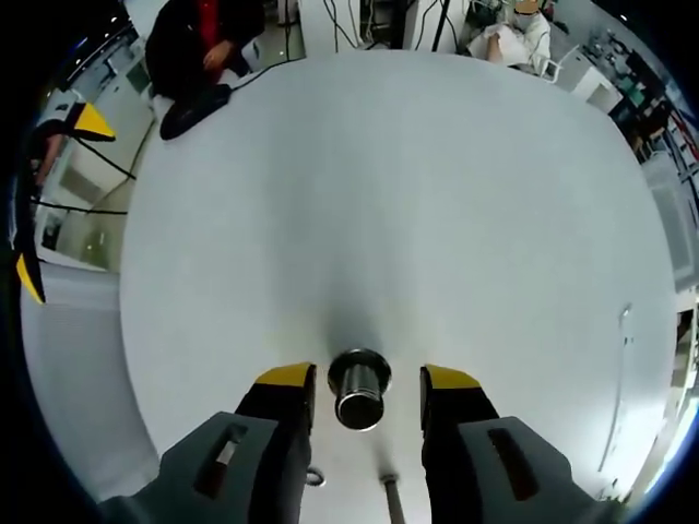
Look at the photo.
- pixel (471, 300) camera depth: 14.9 cm
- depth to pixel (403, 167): 17.3 cm
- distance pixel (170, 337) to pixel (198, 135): 22.2 cm
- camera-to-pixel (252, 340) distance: 14.5 cm
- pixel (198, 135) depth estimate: 19.2 cm
